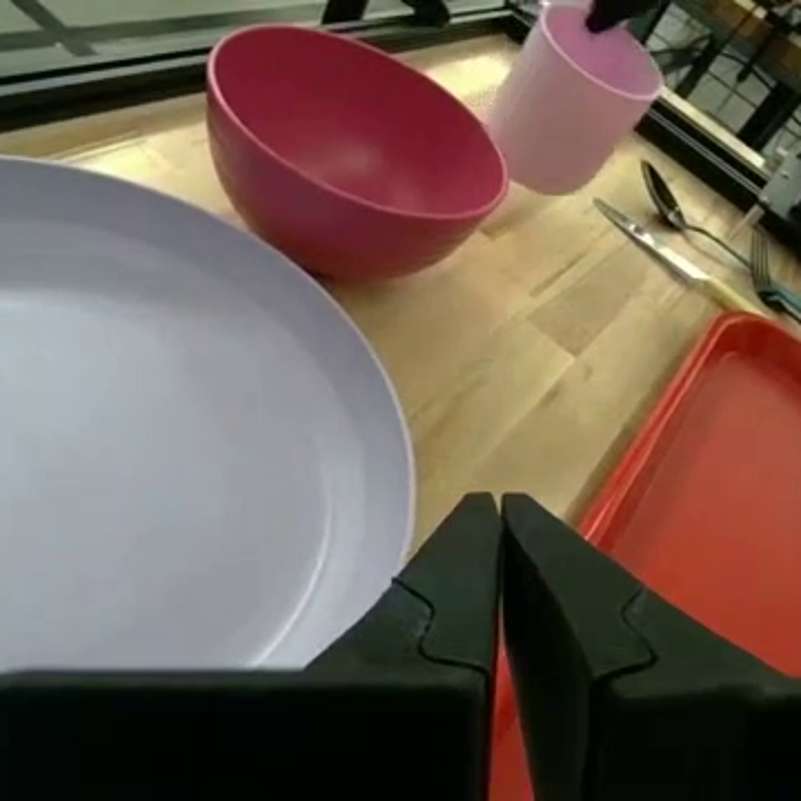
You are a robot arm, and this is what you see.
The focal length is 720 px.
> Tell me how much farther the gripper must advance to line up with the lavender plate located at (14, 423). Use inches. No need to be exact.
around 6 in
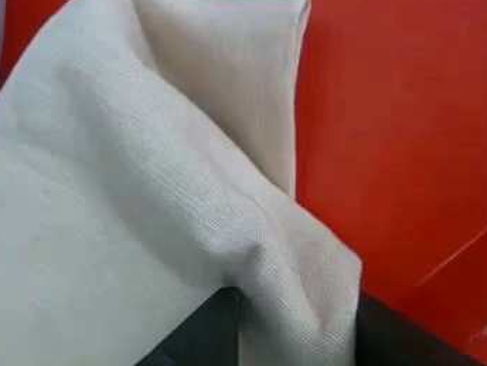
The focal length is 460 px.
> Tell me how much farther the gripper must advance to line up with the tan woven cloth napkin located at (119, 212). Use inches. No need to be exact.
around 1 in
